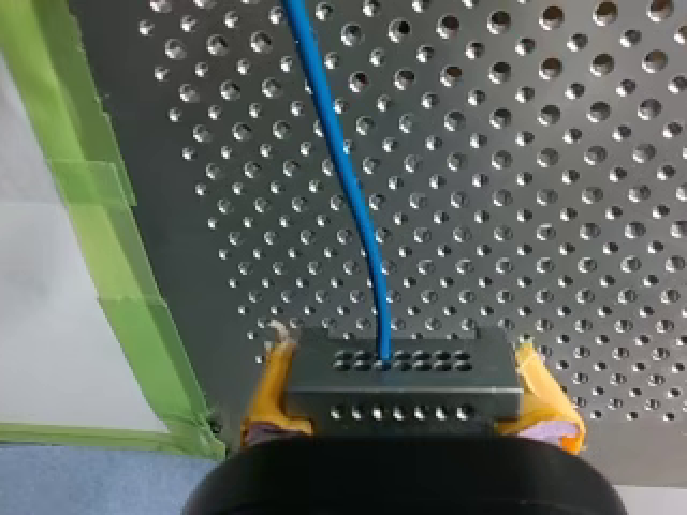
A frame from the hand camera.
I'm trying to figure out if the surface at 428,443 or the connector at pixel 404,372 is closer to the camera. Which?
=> The surface at 428,443
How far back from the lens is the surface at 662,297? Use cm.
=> 31.6cm
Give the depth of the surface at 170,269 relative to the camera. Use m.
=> 0.374m
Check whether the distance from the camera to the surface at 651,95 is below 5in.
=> No
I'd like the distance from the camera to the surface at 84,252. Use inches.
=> 15.0in
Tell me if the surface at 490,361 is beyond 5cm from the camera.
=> Yes
